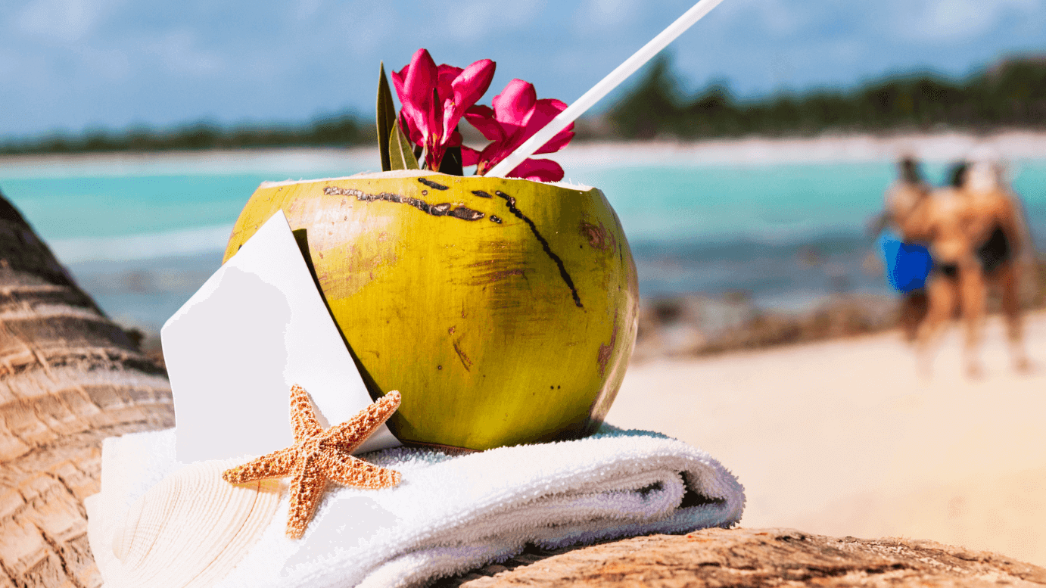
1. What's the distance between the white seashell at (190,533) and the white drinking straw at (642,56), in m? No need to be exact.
Approximately 0.27 metres
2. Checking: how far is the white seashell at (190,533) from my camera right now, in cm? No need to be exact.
Approximately 44 centimetres
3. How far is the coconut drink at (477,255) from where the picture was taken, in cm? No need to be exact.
Approximately 44 centimetres
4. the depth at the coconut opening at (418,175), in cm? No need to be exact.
Approximately 45 centimetres
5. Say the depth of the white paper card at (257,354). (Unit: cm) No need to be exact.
Approximately 46 centimetres
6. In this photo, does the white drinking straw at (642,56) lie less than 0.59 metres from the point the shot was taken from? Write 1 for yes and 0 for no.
1
